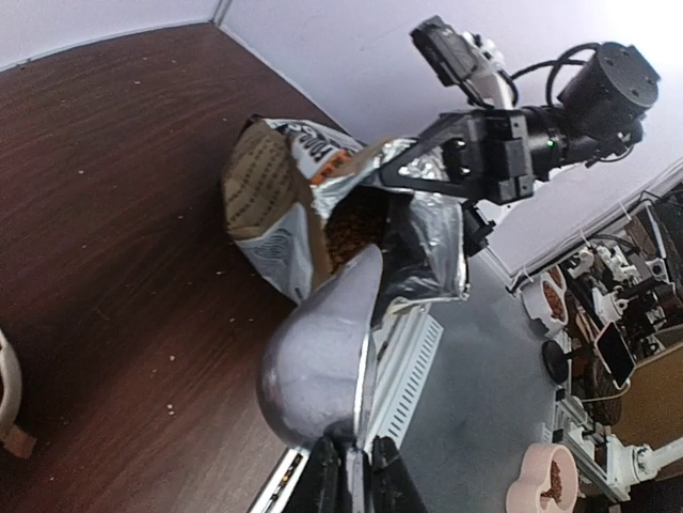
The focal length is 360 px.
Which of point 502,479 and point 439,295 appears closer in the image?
point 439,295

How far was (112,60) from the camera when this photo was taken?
0.47m

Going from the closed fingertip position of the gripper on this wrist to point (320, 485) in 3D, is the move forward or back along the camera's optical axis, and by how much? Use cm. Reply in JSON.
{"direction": "back", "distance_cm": 2.6}

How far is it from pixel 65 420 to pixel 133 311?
0.14m

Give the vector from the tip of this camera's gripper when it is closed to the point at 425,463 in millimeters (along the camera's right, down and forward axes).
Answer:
(99, 212, 338)

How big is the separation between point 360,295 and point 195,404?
11.52 inches

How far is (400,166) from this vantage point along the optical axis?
0.839 feet

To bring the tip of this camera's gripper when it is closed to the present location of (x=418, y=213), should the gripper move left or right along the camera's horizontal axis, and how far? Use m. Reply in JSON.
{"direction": "right", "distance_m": 0.054}

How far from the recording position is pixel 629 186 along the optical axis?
59.4 centimetres

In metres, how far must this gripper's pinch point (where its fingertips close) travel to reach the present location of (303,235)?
0.22

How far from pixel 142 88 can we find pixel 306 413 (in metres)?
0.61

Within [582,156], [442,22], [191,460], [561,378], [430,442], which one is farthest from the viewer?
[561,378]

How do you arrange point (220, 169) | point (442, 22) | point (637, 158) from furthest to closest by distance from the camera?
point (637, 158) → point (220, 169) → point (442, 22)

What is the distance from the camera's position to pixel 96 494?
0.22 metres

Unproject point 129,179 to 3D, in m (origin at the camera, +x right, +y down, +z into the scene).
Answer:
(-0.288, -0.114, 0.397)

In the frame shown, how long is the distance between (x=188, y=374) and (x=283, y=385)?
0.29m

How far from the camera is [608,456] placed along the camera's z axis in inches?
26.57

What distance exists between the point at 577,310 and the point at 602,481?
0.62 meters

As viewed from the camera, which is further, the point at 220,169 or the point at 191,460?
the point at 220,169

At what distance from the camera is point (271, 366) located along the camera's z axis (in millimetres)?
99

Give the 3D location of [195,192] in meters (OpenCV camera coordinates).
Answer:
(-0.210, -0.100, 0.449)

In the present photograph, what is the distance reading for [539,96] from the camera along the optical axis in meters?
0.59

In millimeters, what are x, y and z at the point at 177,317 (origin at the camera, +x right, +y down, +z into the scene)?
(-188, 55, 356)

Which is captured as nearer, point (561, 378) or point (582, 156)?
point (582, 156)

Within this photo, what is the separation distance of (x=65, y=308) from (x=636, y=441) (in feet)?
4.29

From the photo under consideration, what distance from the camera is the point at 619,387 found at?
1.984 feet

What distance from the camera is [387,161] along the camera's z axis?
0.845 ft
